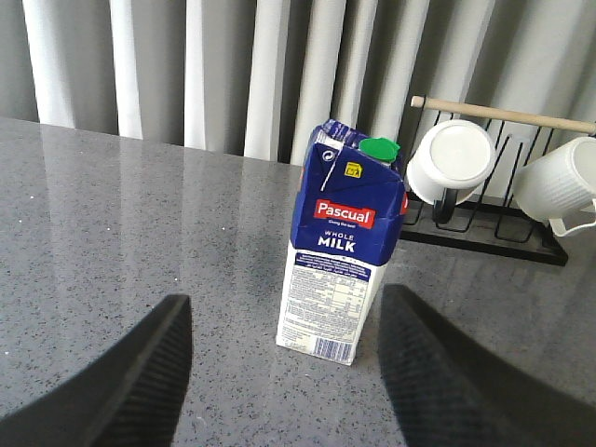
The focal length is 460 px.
The direct distance between the surface at (388, 372) and the surface at (125, 124) works out to 79.7 cm.
In camera coordinates, the surface at (400, 75) has a depth of 71.7 cm.
Given the surface at (388, 372) and the surface at (166, 241), the farther one from the lens is the surface at (166, 241).
